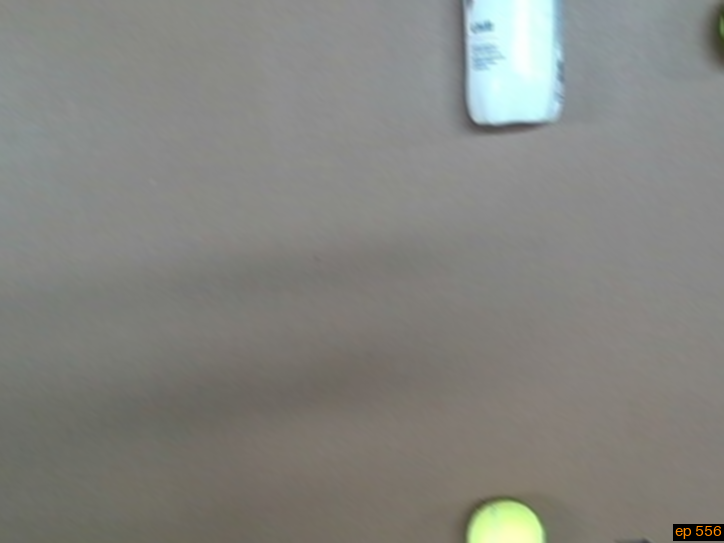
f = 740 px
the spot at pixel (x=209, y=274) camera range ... 65.9 centimetres
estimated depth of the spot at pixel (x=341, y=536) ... 69.2 centimetres
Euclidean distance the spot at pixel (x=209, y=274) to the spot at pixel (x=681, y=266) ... 40.9 centimetres
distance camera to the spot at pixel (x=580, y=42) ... 58.8 centimetres
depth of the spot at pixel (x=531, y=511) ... 66.8 centimetres
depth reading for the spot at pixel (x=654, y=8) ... 57.6 centimetres
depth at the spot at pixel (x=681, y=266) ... 60.9 centimetres
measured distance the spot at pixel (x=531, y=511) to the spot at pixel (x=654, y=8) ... 45.5 centimetres
